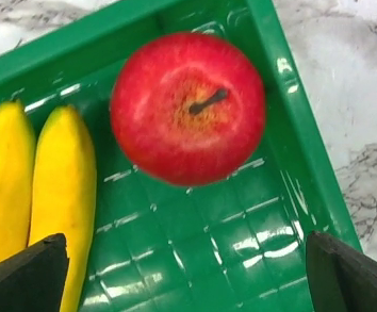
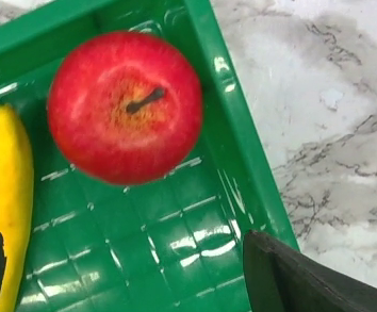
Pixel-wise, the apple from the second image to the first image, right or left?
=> right
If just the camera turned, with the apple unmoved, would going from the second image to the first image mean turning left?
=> yes
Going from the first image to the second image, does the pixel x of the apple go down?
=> yes
